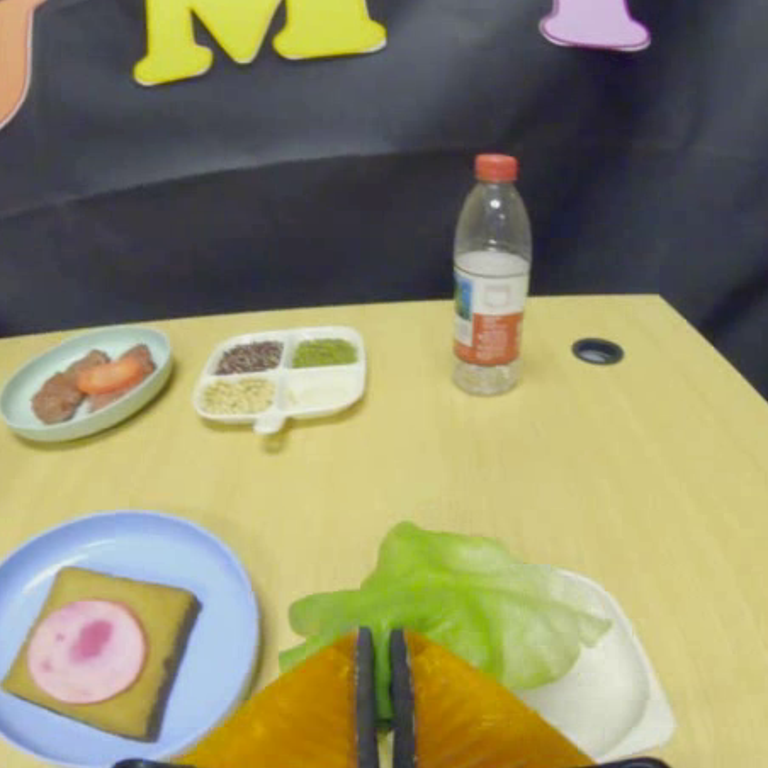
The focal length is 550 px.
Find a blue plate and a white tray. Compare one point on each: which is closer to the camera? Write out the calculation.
Blue plate: at (150, 546), depth ≈ 33.4 cm
White tray: at (315, 389), depth ≈ 49.9 cm
Depths: 33.4 < 49.9
Closer: blue plate
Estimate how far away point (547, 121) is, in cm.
66.6
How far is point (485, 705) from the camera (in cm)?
9.8
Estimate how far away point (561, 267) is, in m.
0.80
